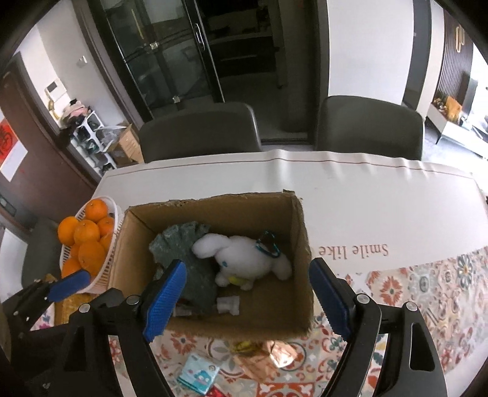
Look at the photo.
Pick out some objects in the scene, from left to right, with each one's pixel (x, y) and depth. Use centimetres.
1. orange fruit: [92, 256], 25.9 cm
2. orange fruit: [96, 209], 35.7 cm
3. orange fruit: [105, 241], 31.4 cm
4. orange fruit: [106, 225], 35.5 cm
5. cardboard box: [127, 150], 134.5 cm
6. dark green cloth: [200, 289], 24.4 cm
7. black chair: [212, 129], 44.5 cm
8. white plush toy: [241, 262], 23.7 cm
9. orange plastic wrapper: [264, 364], 19.8 cm
10. cardboard box: [274, 309], 26.2 cm
11. black chair: [346, 124], 40.7 cm

